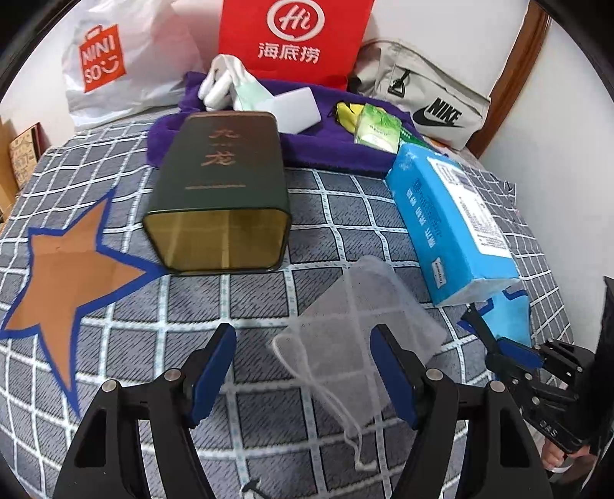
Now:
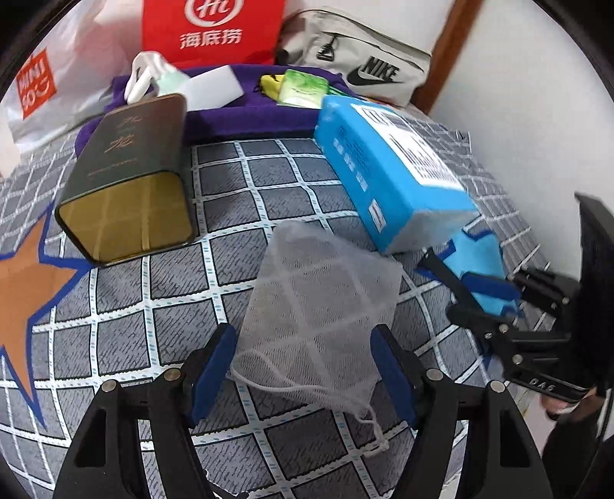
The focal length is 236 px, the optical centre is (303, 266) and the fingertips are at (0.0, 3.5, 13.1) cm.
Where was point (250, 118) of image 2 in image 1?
[331, 151]
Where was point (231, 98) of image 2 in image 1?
[310, 122]
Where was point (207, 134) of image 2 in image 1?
[288, 157]
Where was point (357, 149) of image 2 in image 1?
[430, 206]
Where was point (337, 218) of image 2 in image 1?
[403, 267]
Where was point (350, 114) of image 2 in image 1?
[427, 168]
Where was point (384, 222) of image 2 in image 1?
[444, 281]
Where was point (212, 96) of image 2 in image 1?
[293, 118]
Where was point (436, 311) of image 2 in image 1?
[470, 361]
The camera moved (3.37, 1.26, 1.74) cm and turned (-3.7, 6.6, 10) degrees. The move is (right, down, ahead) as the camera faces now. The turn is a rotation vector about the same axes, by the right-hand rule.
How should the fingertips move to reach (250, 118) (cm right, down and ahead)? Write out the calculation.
In image 1: (331, 151)
Lens distortion: too large to triangulate
Depth: about 18.7 cm
Right of the camera: about -5.0 cm
Down from the camera: about -14.0 cm
Offset = (right, down, depth) - fingertips = (-5.0, -14.0, 18.7) - (0.0, 3.5, 13.1) = (-5.0, -17.5, 5.6) cm
Between the fingers? no
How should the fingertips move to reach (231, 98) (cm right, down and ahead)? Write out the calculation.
In image 1: (310, 122)
Lens distortion: too large to triangulate
Depth: about 21.6 cm
Right of the camera: about -8.4 cm
Down from the camera: about -19.7 cm
Offset = (right, down, depth) - fingertips = (-8.4, -19.7, 21.6) - (0.0, 3.5, 13.1) = (-8.4, -23.2, 8.5) cm
Between the fingers? no
